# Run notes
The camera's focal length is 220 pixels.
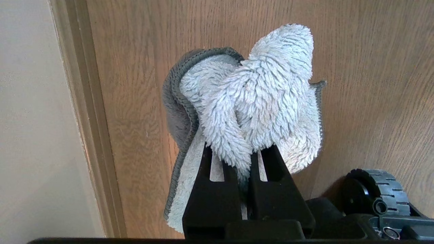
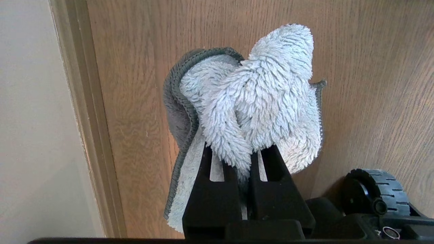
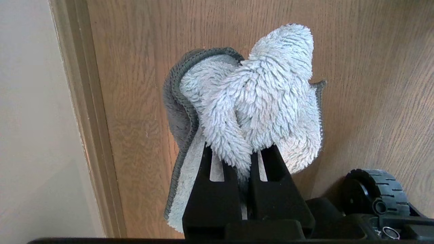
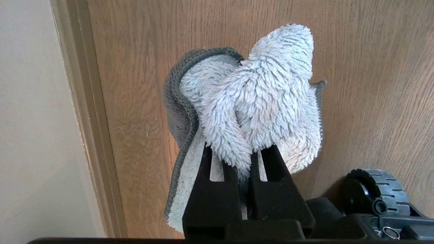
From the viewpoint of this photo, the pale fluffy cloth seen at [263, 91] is 4.0 inches away.
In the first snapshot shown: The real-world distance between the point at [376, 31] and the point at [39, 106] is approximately 22.5 inches.
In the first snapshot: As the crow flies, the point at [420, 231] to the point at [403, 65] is 11.7 inches.
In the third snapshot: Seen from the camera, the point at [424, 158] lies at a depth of 20.1 inches.
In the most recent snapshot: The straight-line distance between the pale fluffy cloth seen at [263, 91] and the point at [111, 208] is 22.3 inches.
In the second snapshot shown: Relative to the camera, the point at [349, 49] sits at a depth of 16.3 inches.
